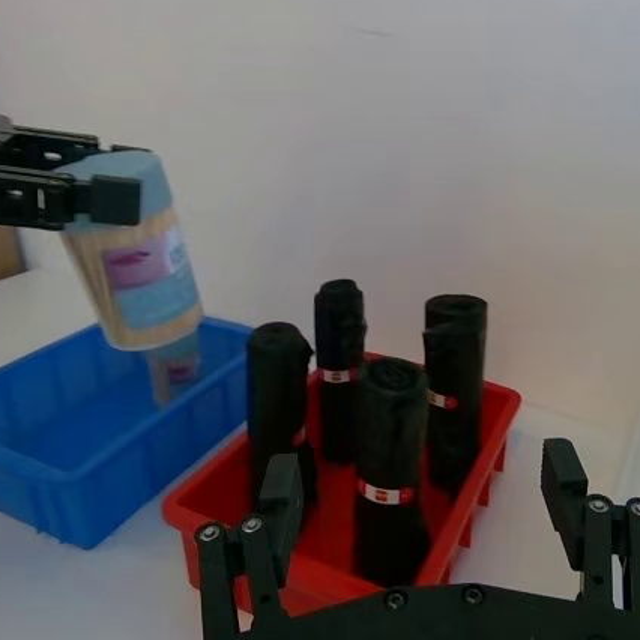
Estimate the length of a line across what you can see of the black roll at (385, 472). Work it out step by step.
True span: about 3.7 cm
Opposite edges: (358, 472), (419, 472)
Span in pixels = 419 - 358 = 61 px
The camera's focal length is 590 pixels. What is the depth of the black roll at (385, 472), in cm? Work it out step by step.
Distance from the camera = focal length * true span / span in pixels = 590 * 3.7 / 61 = 35.8 cm
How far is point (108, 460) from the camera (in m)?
0.407
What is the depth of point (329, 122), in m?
0.599
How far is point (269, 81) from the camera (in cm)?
61.1
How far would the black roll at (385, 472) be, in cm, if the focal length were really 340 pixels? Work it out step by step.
Distance from the camera = focal length * true span / span in pixels = 340 * 3.7 / 61 = 20.6 cm
